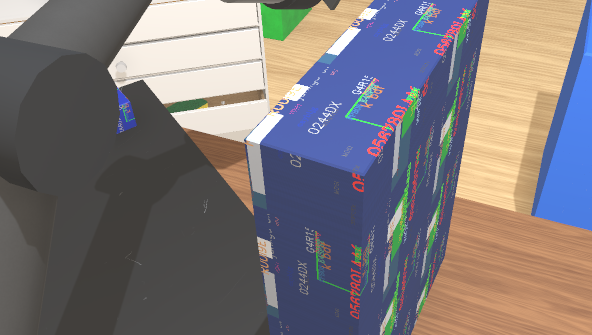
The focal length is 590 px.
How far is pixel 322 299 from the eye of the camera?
0.987 ft

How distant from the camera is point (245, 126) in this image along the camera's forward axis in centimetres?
166.2

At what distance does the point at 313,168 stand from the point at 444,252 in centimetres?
32.5

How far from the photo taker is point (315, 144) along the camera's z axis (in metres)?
0.247

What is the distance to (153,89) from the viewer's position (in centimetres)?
158.0

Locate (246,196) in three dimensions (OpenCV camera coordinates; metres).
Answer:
(-0.052, 0.030, 0.616)

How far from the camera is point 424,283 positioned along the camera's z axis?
0.472m

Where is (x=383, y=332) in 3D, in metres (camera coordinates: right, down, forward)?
(0.054, 0.102, 0.368)

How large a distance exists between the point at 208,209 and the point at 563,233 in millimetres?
346

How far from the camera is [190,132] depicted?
27.73 inches

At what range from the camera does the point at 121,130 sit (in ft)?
2.324

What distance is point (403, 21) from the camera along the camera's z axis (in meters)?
0.325
